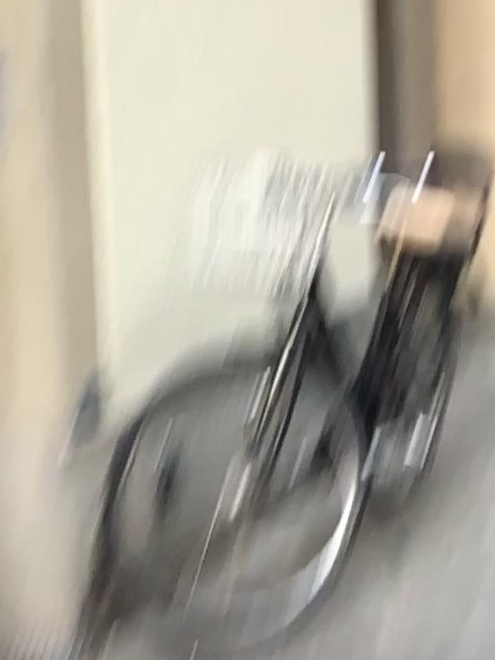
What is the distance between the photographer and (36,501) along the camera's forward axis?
3243mm

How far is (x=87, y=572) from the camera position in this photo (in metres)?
3.36

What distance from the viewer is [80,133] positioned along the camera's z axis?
314 cm

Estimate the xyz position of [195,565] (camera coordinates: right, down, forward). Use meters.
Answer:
(-0.14, 0.64, 3.89)

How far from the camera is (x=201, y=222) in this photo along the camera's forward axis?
11.8ft

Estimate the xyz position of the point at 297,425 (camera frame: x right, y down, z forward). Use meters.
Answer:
(0.16, 0.31, 4.46)

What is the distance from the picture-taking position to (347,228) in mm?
4560

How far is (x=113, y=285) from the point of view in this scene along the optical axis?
338cm

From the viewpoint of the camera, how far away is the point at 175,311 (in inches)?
144

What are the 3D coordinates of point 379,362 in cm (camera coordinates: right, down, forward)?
(43, 10, 445)

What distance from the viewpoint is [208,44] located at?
370 cm

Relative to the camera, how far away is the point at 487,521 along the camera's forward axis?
13.8 feet
